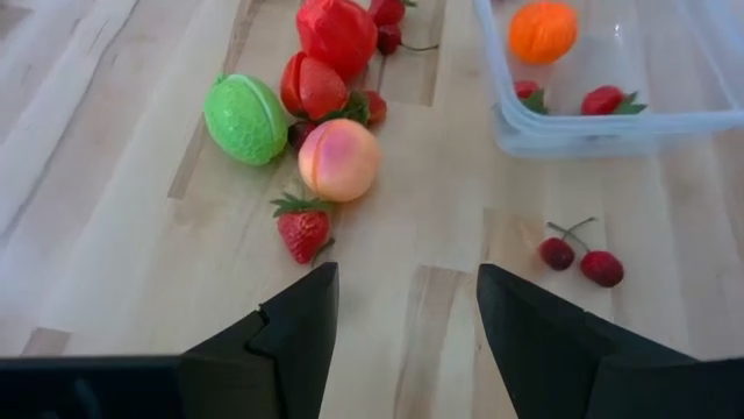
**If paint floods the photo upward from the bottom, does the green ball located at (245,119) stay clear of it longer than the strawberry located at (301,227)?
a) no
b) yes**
b

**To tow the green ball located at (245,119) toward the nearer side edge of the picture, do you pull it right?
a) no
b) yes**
a

